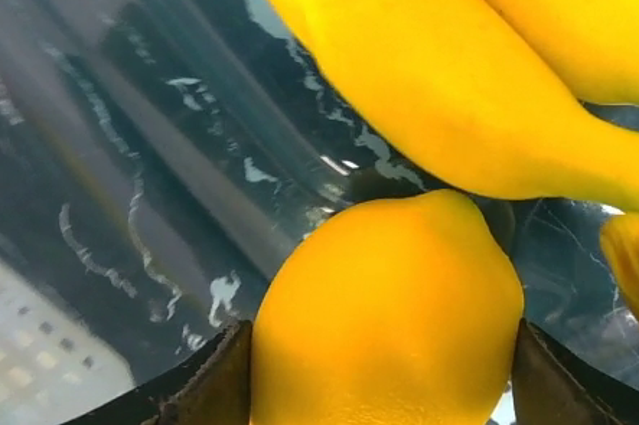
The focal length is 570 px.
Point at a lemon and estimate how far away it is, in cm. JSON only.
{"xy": [387, 395], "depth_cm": 12.4}
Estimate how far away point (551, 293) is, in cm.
18.6
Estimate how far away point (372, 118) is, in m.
0.126
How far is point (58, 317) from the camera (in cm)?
21.0
